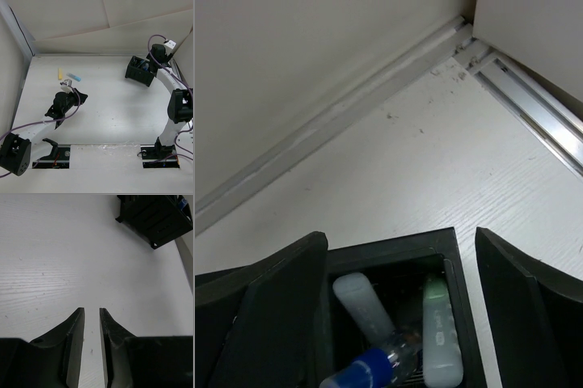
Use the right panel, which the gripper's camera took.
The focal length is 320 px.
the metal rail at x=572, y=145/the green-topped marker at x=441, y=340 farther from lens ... metal rail
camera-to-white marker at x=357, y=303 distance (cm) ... 21
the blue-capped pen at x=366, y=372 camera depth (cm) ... 18
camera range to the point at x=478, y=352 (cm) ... 18
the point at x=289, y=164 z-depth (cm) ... 40
